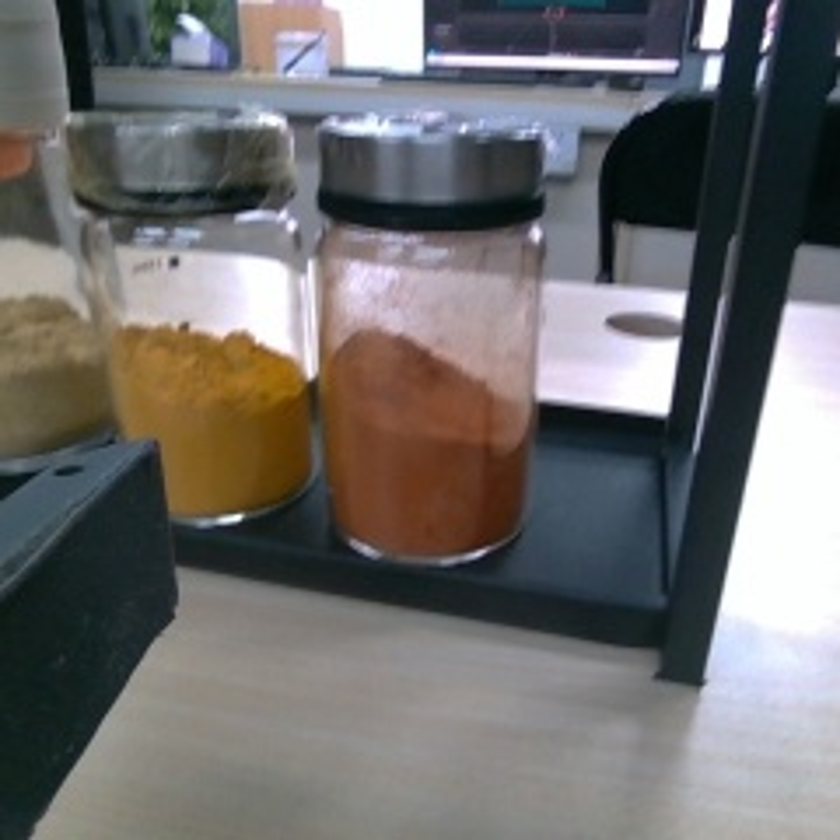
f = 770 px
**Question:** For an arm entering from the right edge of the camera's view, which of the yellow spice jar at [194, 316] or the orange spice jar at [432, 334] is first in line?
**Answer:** the orange spice jar

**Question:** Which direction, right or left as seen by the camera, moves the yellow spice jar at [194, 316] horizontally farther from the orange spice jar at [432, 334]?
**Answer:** left

